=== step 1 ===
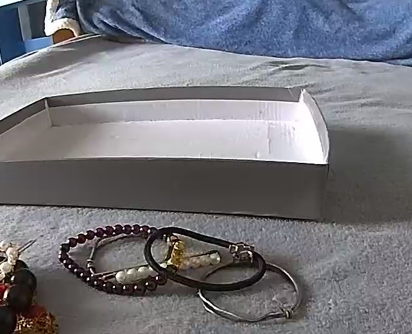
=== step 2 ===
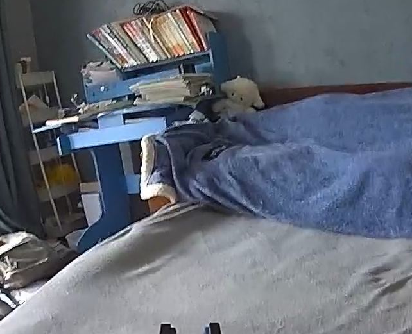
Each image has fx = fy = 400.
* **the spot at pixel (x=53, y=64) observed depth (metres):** 2.319
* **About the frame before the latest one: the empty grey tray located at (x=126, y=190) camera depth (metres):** 0.245
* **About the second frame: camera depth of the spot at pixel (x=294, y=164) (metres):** 1.050
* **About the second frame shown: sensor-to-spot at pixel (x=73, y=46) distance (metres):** 2.228
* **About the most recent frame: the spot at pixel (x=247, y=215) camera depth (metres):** 1.076
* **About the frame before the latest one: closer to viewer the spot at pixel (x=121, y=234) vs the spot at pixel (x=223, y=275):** spot at pixel (x=223, y=275)
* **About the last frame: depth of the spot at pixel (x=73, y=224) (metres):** 2.232
